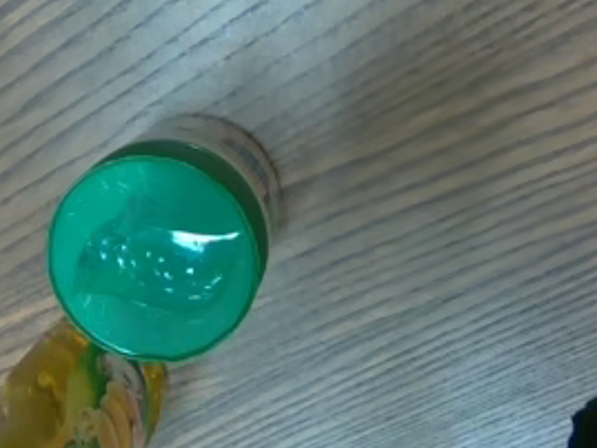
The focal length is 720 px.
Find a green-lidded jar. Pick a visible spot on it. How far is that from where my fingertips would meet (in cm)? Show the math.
Where the fingertips would meet: at (225, 431), depth ~ 9.5 cm
Green-lidded jar: at (167, 216), depth ~ 20.9 cm
Forward = object depth - fingertip depth = 20.9 - 9.5 = 11.4 cm
Right of the fingertips ~ -1.7 cm
Down from the fingertips ~ -2.1 cm
Straight-line distance = sqrt(forward**2 + right**2 + down**2) = sqrt(11.4**2 + (-1.7)**2 + (-2.1)**2) = 11.7 cm
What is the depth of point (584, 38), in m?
0.263
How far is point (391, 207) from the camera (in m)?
0.285
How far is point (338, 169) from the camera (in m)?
0.285
